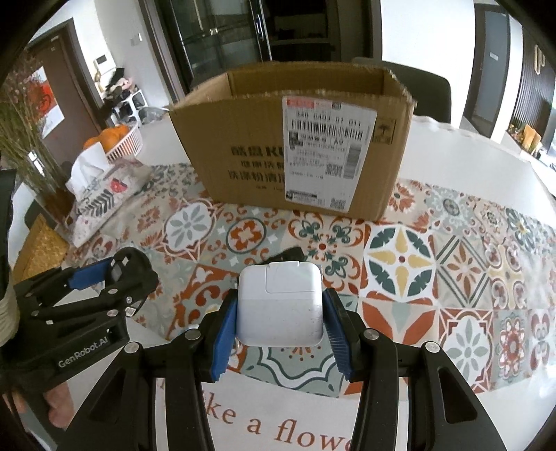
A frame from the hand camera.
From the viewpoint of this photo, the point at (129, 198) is 14.0 in away.
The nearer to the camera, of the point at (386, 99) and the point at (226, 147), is the point at (386, 99).
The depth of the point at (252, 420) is 5.5 in.
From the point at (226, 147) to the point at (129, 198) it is 11.8 in.
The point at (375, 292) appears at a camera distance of 7.6 in.
